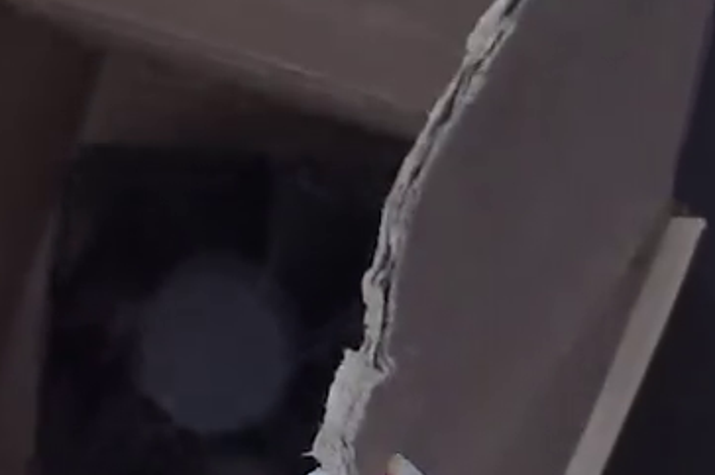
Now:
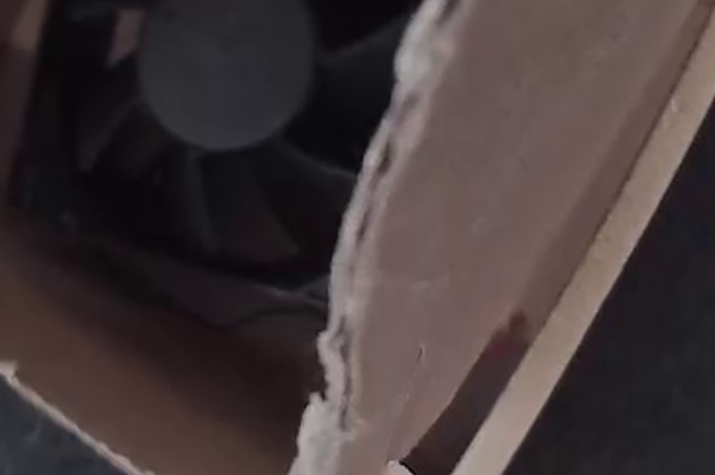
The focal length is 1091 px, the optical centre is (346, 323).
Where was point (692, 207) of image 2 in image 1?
[643, 455]
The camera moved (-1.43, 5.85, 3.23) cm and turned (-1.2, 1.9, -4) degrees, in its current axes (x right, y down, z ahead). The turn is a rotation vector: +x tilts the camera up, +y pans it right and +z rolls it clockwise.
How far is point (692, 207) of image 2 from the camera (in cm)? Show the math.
Same point in image 1: (643, 455)
Lens distortion: too large to triangulate
Estimated depth ≈ 23.3 cm
